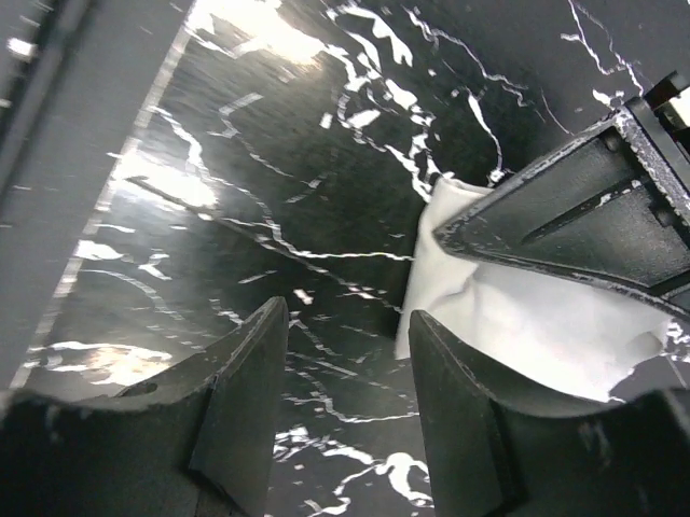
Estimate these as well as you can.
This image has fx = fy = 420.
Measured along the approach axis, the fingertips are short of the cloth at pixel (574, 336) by 3 cm.
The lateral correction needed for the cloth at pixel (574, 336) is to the right.
